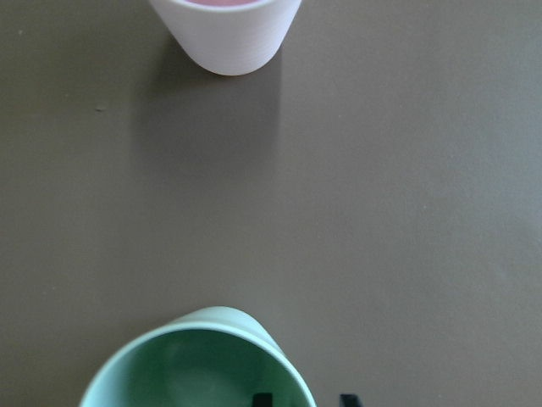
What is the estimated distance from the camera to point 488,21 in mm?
224

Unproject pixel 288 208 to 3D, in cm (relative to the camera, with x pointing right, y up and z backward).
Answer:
(0.9, -0.3, -20.9)

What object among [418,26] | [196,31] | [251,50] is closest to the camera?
[196,31]

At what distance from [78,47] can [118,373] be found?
0.166 metres

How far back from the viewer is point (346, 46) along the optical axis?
0.713 ft

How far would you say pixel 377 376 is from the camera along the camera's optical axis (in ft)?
0.676

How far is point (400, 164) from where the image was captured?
215 millimetres

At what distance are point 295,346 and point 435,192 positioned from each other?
0.112 meters

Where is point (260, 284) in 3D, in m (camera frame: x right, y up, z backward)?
(-0.006, -0.043, -0.205)

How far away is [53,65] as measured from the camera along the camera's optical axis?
0.676ft

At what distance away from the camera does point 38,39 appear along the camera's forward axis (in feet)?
0.677

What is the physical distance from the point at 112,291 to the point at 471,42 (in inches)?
9.41

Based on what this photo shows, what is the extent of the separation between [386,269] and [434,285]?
0.090ft

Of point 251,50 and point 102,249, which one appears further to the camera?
point 102,249

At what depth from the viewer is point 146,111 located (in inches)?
8.17

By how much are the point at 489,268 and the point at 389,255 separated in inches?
2.22

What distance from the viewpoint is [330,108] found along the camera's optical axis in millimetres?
214

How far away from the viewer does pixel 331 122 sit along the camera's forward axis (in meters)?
0.214

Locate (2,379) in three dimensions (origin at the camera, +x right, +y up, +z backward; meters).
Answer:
(-0.134, -0.088, -0.194)

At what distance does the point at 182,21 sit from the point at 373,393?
19.6 cm

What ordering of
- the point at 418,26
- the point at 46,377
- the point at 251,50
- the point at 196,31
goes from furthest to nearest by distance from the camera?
the point at 418,26 > the point at 46,377 > the point at 251,50 > the point at 196,31

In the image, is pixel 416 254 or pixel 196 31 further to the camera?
pixel 416 254
